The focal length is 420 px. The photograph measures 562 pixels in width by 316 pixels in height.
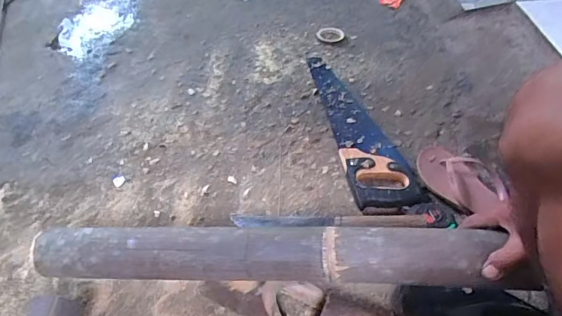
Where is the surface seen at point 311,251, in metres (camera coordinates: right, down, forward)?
(0.038, 0.116, 0.516)

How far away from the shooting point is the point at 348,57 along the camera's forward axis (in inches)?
39.50

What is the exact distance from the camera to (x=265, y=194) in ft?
2.45

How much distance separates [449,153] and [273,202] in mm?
344

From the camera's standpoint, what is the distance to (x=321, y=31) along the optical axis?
3.514 ft

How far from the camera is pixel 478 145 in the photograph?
0.79 metres

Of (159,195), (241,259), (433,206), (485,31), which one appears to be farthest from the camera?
(485,31)

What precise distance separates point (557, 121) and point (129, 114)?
81.6 cm

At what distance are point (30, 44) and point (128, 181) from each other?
591 millimetres

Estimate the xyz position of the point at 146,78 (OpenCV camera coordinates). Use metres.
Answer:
(-0.310, -0.184, 0.960)

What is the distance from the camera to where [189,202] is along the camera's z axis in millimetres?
740

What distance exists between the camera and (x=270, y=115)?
0.89 metres

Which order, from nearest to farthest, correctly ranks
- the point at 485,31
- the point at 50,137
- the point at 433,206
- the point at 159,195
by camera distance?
the point at 433,206
the point at 159,195
the point at 50,137
the point at 485,31

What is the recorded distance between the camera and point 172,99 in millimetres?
918

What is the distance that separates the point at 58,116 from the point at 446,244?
804 millimetres

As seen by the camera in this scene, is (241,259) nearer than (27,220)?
Yes

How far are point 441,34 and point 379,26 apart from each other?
15.8 centimetres

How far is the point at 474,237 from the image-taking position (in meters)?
0.50

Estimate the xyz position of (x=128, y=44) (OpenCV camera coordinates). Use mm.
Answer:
(-385, -286, 1049)

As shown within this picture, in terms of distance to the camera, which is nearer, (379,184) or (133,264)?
(133,264)

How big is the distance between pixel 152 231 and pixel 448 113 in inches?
24.69

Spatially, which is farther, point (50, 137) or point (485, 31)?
point (485, 31)

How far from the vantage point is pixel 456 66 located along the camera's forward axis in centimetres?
95.3
